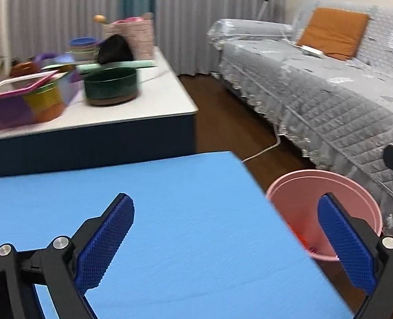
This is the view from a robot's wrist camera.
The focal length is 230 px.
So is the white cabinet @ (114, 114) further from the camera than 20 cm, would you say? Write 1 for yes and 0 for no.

1

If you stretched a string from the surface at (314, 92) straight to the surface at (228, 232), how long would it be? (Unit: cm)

Around 70.2 cm

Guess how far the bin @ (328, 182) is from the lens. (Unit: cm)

Around 48.4 cm

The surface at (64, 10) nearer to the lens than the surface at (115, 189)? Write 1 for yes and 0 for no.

0

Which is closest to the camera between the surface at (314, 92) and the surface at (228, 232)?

The surface at (228, 232)

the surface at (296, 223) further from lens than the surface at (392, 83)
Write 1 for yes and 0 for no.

0

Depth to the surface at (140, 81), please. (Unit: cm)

Around 64.5 cm

